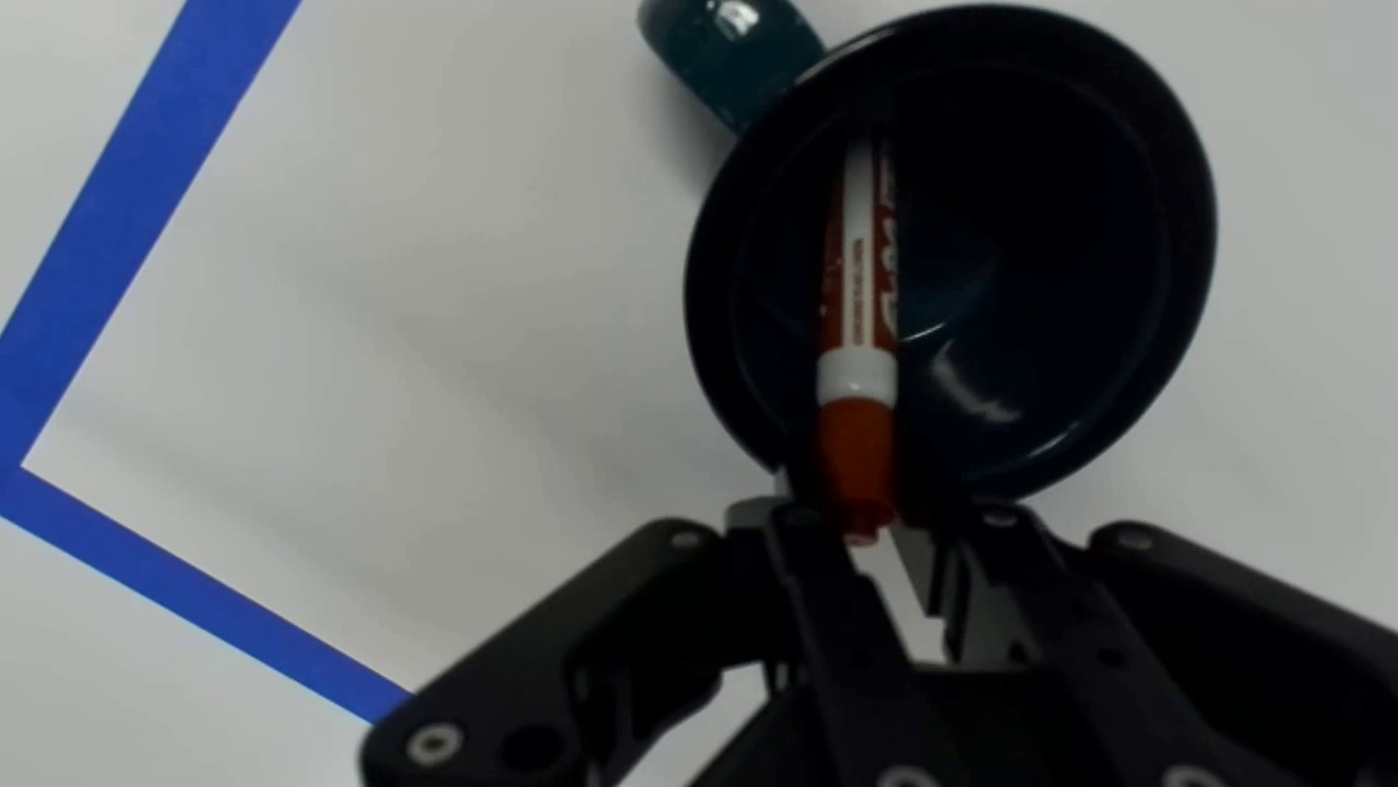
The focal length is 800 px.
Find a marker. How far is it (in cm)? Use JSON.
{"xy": [859, 295], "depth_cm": 16.9}
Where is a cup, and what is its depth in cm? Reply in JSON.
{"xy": [1192, 246], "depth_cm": 16.1}
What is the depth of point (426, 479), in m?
0.28
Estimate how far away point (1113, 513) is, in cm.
28.2
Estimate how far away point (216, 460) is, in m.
0.27
